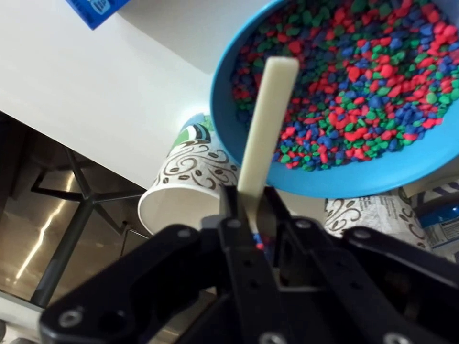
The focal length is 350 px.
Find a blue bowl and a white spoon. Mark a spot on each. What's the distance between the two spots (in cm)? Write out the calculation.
Blue bowl: pixel (333, 183), depth ≈ 29.7 cm
White spoon: pixel (268, 129), depth ≈ 13.8 cm
Difference across the image ≈ 9.7 cm
Depth difference = 29.7 − 13.8 = 15.9 cm
Distance = √(difference across the image² + depth difference²) = √(9.7² + 15.9²) = 18.6 cm
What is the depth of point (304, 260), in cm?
10.7
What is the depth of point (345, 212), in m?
0.288
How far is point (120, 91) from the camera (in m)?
0.344
